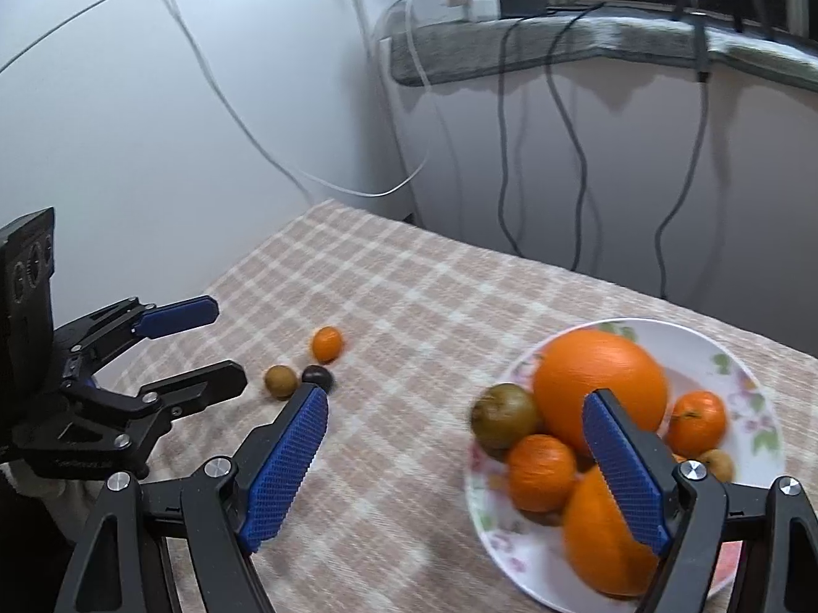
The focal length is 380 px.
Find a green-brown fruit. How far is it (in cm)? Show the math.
Position in the image: (504, 413)
Edges: (474, 438), (532, 398)
Size in pixels = √((532 - 474)² + (438 - 398)²) = 70 px
Physical size ≈ 3.4 cm
Depth = focal length × physical size / size in pixels = 380 × 3.4 / 70 = 18.5 cm
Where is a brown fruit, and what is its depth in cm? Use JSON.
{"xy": [280, 380], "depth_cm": 26.6}
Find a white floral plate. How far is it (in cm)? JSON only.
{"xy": [732, 365], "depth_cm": 18.3}
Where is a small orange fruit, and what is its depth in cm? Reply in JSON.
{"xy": [327, 344], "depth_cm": 28.8}
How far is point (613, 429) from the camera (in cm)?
9.1
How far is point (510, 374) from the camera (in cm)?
21.5
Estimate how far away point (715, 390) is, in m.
0.18
